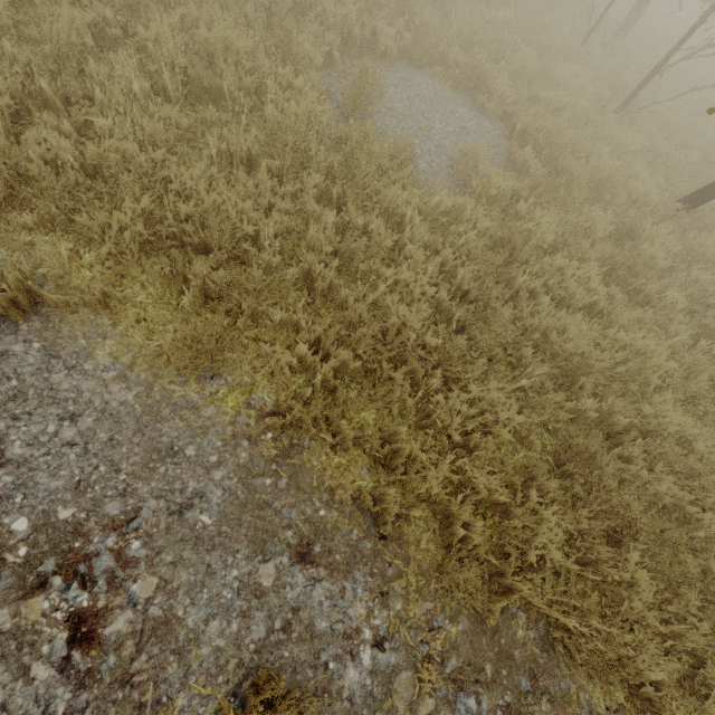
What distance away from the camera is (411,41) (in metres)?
6.45

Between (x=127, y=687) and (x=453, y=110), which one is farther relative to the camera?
(x=453, y=110)

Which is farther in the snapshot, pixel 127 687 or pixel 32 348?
pixel 32 348

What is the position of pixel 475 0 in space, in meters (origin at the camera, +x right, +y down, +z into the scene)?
(2.86, -8.67, 8.68)

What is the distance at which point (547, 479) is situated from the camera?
10.9 ft

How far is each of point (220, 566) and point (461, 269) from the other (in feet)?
11.4

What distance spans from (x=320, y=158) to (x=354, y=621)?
432cm

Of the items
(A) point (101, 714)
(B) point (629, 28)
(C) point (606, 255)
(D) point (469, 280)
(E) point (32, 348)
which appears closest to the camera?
(A) point (101, 714)

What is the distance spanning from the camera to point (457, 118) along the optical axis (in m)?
6.42

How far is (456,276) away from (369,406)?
1933 mm

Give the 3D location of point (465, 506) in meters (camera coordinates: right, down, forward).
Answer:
(0.85, 1.17, 2.81)

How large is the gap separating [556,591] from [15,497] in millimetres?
3931

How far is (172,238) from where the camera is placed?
10.8 ft

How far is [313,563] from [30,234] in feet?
11.5

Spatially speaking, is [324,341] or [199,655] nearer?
[199,655]

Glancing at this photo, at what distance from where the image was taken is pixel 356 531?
2.74 m

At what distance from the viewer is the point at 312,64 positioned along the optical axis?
491cm

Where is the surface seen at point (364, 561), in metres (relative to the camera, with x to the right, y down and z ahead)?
(0.05, 1.52, 2.66)

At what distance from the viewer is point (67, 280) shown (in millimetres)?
2906

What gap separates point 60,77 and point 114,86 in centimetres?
78

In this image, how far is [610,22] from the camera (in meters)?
11.3

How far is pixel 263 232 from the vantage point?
3.40 m

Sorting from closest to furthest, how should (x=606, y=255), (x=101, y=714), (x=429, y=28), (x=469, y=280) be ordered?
(x=101, y=714) → (x=469, y=280) → (x=606, y=255) → (x=429, y=28)
